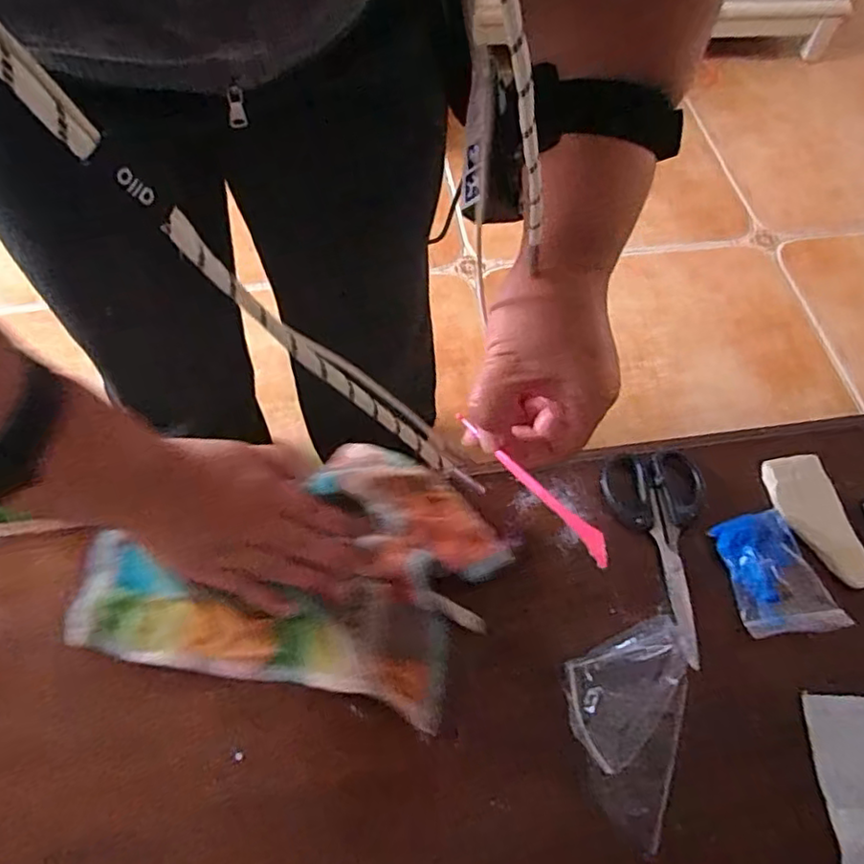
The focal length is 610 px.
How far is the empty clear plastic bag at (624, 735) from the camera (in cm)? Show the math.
Edges: (621, 633), (652, 855)
Physical size ≈ 12.1 cm
Apparent size = sqrt((652 - 621)^2 + (855 - 633)^2) = 224 px
Depth = focal length * physical size / apparent size = 610 * 12.1 / 224 = 33.0 cm
